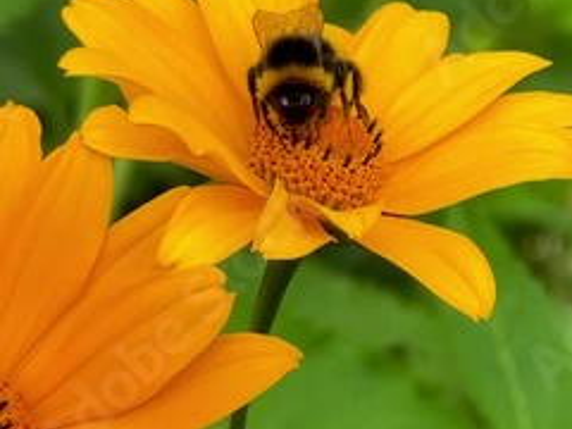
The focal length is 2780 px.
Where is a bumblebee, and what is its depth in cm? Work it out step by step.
Location: (299, 70)
Edges: (270, 13), (322, 115)
Span in pixels = √((322 − 270)² + (115 − 13)²) = 114 px
Actual span ≈ 1.3 cm
Distance = focal length × actual span / span in pixels = 2780 × 1.3 / 114 = 31.7 cm
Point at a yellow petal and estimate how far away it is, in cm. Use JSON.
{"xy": [179, 403], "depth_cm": 29.3}
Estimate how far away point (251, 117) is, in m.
0.330
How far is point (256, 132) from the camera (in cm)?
32.6
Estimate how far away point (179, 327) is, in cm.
29.2
